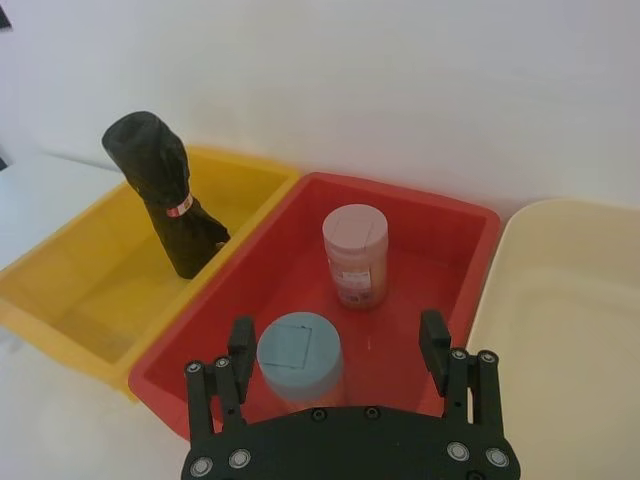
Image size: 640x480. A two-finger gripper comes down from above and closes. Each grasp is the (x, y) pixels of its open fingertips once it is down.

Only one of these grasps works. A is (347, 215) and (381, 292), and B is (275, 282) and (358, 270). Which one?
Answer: A

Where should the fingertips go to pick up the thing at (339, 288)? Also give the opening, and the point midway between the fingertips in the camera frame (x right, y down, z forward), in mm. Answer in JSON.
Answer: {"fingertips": [[315, 255], [400, 248]], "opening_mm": 69, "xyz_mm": [29, 10, 321]}

